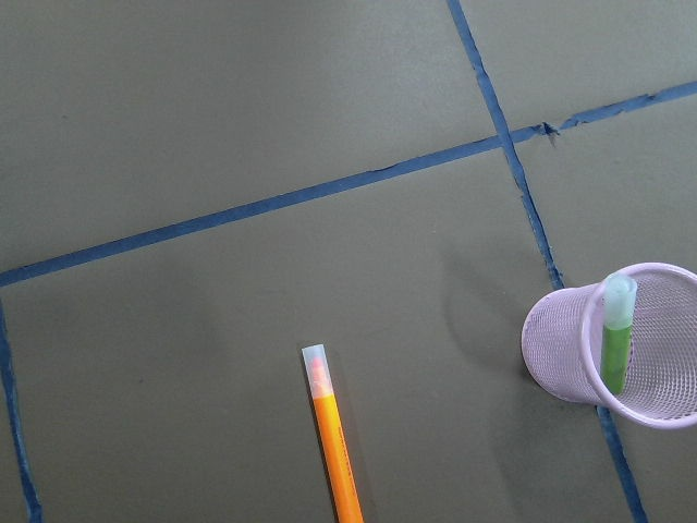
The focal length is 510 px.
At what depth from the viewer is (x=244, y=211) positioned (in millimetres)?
383

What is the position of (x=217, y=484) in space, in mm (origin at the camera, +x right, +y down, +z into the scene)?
(-91, 152, 350)

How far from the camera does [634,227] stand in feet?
1.281

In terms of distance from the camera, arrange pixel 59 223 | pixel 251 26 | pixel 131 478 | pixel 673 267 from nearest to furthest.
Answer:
pixel 673 267 → pixel 131 478 → pixel 59 223 → pixel 251 26

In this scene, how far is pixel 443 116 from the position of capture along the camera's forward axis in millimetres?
401

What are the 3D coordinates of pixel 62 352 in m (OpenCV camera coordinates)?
(-0.205, 0.063, 0.361)

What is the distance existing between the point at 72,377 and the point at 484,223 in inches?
12.63

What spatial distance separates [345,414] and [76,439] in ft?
0.618

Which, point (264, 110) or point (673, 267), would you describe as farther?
point (264, 110)

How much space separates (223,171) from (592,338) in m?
0.280

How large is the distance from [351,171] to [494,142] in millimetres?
116

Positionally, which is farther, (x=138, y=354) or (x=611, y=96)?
(x=611, y=96)

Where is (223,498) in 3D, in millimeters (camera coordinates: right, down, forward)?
(-86, 161, 349)

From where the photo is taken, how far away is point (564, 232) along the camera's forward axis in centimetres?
38.8

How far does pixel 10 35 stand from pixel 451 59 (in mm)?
353

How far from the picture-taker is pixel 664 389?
0.313 m

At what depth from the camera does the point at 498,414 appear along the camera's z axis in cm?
36.4

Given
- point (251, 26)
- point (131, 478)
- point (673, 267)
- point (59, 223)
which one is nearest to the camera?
point (673, 267)

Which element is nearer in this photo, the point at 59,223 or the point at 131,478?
the point at 131,478

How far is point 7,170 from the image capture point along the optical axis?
382 mm

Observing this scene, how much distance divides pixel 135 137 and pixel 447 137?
241 mm

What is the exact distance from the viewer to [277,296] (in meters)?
0.373

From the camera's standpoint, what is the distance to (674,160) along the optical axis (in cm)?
40.1
